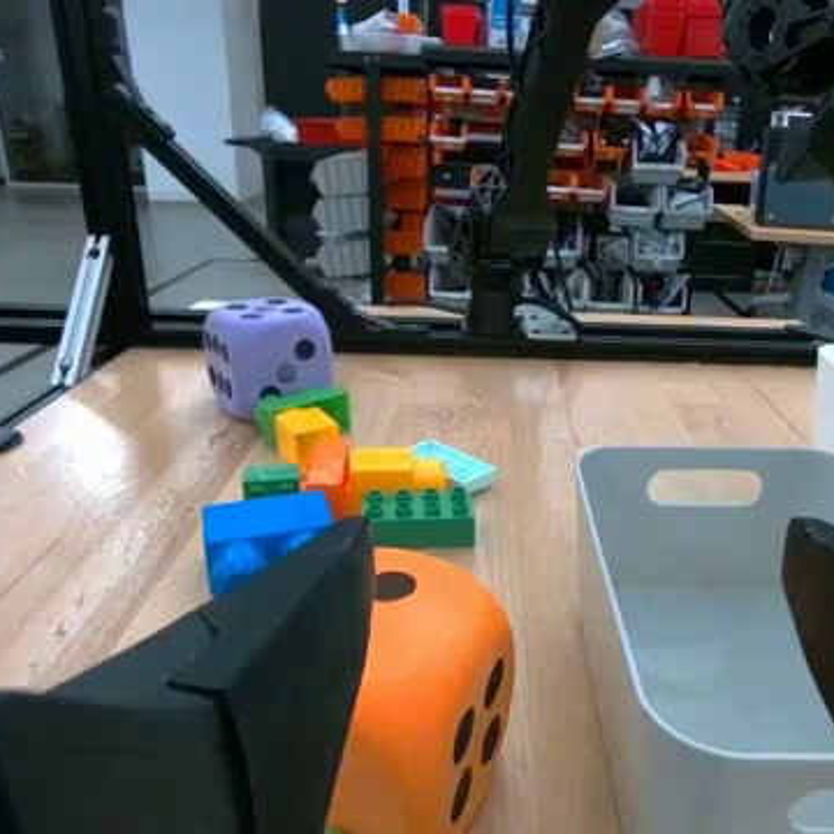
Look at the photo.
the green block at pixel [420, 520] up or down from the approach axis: Down
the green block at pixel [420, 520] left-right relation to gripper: Left
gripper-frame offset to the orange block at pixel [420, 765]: 0.037 m left, 0.111 m down, 0.069 m forward
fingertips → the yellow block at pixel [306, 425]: 0.390 m
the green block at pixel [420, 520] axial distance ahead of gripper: 0.276 m
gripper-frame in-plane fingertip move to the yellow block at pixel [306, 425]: 0.142 m left, 0.112 m down
